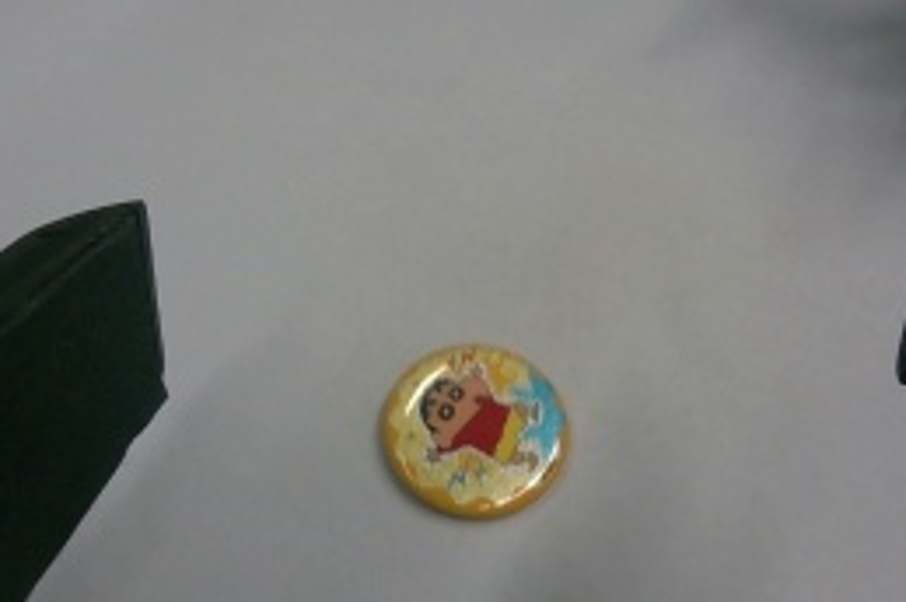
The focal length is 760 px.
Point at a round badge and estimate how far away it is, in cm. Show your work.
Location: (477, 418)
Edge pixels: (383, 432), (568, 432)
Apparent size = 568 - 383 = 185 px
True size ~ 4.4 cm
Distance from the camera = focal length * true size / apparent size = 760 * 4.4 / 185 = 18.1 cm
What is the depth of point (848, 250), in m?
0.229
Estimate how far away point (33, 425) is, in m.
0.065
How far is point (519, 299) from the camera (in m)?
0.214
